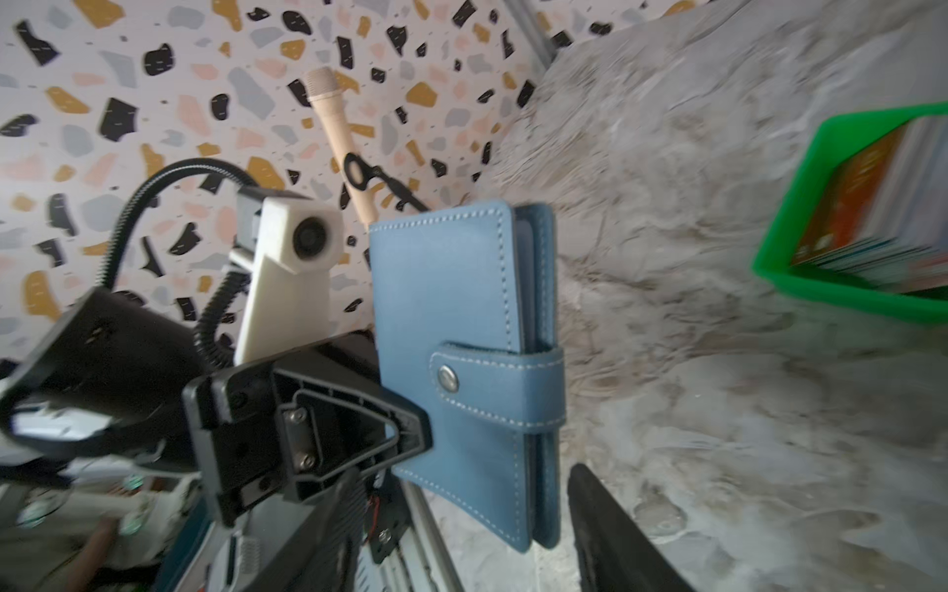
what's the forward distance to the green tray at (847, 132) from the fingertips along the gripper's pointing direction
[A] 0.11 m
[B] 0.21 m
B

The green tray sits on which side of the fingers, left or right?
[A] left
[B] right
B

wrist view, how much up or down to line the jaws with the green tray?
[A] down: 0.08 m
[B] up: 0.08 m
B

